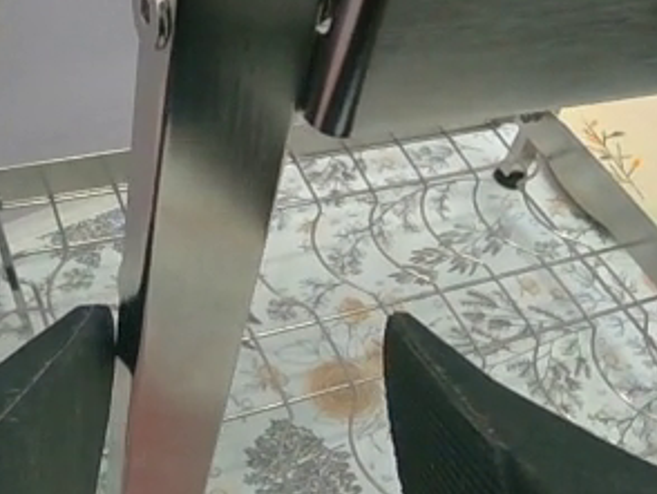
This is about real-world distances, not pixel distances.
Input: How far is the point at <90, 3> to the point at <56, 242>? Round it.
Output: 14 cm
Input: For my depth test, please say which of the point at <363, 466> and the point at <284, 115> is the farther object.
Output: The point at <363, 466>
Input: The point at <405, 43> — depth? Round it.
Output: 11 cm
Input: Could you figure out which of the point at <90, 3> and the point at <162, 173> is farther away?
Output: The point at <90, 3>
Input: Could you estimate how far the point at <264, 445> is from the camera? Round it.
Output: 46 cm
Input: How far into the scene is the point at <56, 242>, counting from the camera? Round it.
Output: 52 cm
